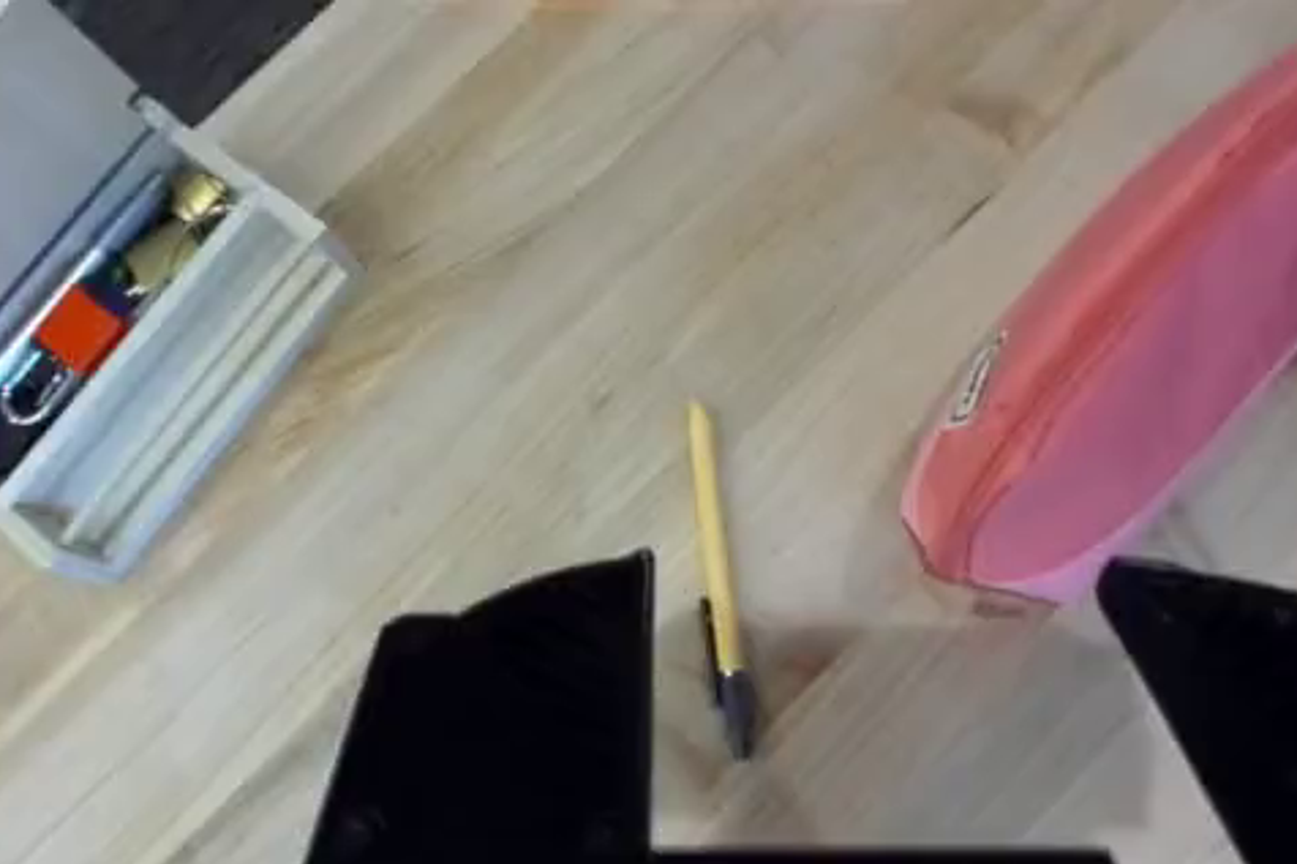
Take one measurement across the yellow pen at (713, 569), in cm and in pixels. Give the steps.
True size: about 14.1 cm
Opposite edges: (688, 411), (744, 755)
Apparent size = sqrt((744 - 688)^2 + (755 - 411)^2) = 349 px
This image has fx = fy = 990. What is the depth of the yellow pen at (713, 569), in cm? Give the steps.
Distance from the camera = focal length * true size / apparent size = 990 * 14.1 / 349 = 40.0 cm
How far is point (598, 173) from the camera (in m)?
0.457
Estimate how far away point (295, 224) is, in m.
0.428
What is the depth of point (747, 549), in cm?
40.5
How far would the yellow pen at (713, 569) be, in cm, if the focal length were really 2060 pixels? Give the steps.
Distance from the camera = focal length * true size / apparent size = 2060 * 14.1 / 349 = 83.2 cm
